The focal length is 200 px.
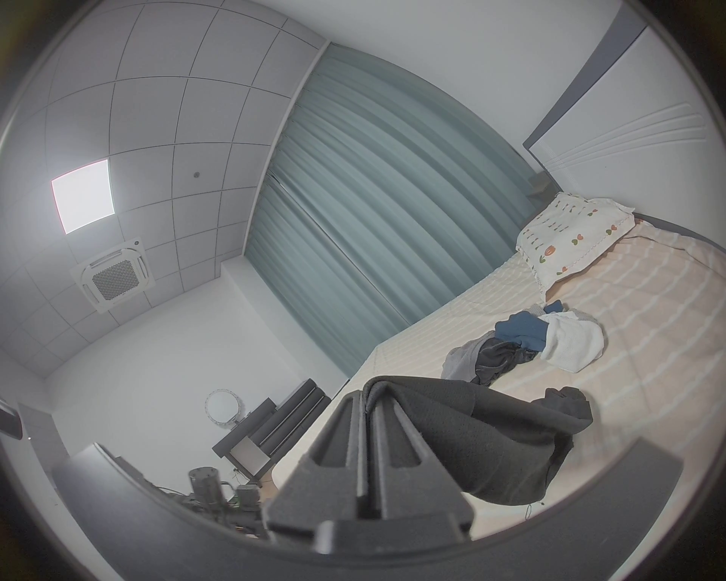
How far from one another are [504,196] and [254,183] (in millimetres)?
2749

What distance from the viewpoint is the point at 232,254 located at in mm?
2927

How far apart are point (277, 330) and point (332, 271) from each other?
1.398 metres

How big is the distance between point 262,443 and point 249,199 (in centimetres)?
319.9

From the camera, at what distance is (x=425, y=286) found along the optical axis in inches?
68.95

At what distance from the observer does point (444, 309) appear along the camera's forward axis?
1326 millimetres

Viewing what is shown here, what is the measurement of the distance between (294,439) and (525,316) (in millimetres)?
2817

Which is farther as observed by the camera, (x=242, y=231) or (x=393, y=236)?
(x=242, y=231)

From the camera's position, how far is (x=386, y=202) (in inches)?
63.54

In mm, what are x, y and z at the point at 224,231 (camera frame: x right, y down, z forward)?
(-1985, -851, 2401)

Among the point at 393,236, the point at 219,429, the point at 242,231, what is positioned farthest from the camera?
the point at 242,231

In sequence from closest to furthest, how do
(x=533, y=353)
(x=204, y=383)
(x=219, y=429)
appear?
(x=533, y=353) < (x=219, y=429) < (x=204, y=383)

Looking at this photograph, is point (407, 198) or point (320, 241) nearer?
point (407, 198)

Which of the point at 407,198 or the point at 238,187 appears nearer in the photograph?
the point at 407,198

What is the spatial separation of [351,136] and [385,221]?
85.1 centimetres

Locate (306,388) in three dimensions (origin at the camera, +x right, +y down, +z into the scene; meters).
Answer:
(-0.815, 1.426, 2.628)

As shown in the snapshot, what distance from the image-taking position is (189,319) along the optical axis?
2434mm

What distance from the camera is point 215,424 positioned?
191.4 centimetres

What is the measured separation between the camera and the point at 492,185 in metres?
1.157

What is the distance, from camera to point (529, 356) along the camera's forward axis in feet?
1.353

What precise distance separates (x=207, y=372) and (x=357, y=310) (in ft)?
7.732

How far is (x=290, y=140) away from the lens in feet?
5.882

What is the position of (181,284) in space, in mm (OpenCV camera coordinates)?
(-2817, -98, 2372)
